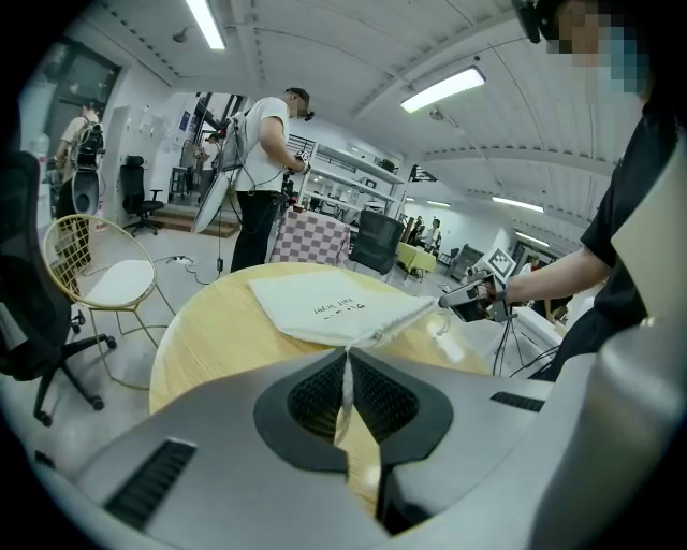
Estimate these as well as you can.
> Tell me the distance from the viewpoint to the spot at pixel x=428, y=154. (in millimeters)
3245 millimeters
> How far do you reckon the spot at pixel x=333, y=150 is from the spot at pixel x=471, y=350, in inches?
125.7 inches
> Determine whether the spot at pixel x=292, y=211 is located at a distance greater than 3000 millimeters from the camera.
no
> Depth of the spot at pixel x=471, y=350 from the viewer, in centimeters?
32.1 centimeters
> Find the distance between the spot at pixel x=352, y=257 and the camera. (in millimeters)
1945 millimeters
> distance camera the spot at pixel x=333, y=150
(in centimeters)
246.7 centimeters
